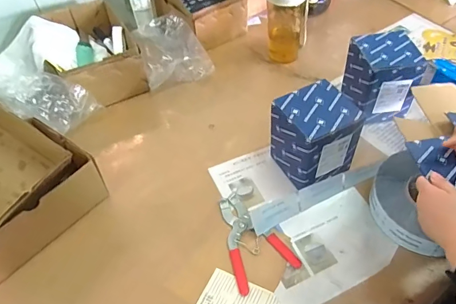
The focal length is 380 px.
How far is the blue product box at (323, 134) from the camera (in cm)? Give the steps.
Endpoints: (317, 81), (317, 182)
Actual size ≈ 16.8 cm
Size in the image = 182 - 81 = 101 px
Depth = focal length × actual size / size in the image = 380 × 16.8 / 101 = 63.2 cm
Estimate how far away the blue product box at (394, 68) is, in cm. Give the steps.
Endpoints: (343, 75), (433, 75)
Actual size ≈ 17.2 cm
Size in the image = 433 - 343 = 90 px
Depth = focal length × actual size / size in the image = 380 × 17.2 / 90 = 72.6 cm
